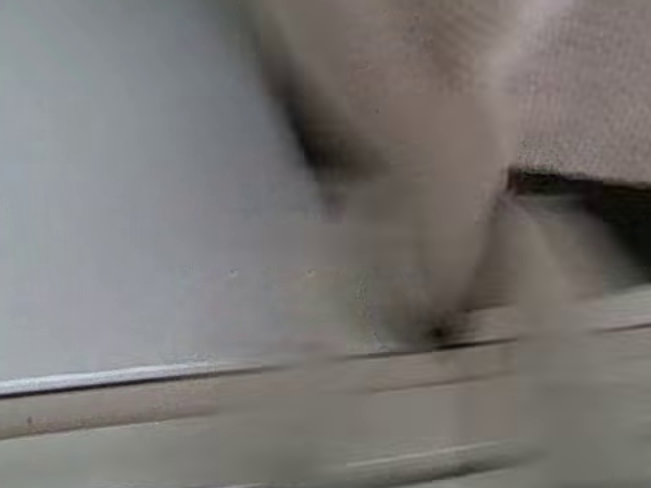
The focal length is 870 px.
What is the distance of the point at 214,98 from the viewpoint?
22.0cm

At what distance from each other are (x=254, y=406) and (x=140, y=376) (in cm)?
2.7

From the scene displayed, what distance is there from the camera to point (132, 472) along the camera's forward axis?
0.20 meters

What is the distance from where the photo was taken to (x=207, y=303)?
0.684ft

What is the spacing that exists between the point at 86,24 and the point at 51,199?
1.78 inches

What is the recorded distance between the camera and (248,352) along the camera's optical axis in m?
0.21

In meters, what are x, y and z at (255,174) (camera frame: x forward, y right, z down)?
(0.218, -0.017, -0.018)

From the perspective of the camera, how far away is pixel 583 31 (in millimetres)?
129

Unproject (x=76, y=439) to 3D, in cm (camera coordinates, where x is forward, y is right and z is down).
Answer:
(19.4, -5.5, 4.3)

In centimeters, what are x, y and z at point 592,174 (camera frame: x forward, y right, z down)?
(14.2, 4.4, -1.2)

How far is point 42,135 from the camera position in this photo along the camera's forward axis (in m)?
0.20

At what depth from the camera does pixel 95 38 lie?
0.21 m

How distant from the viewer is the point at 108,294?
0.20m

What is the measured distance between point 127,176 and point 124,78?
0.083 feet

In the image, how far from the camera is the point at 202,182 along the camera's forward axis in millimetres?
214
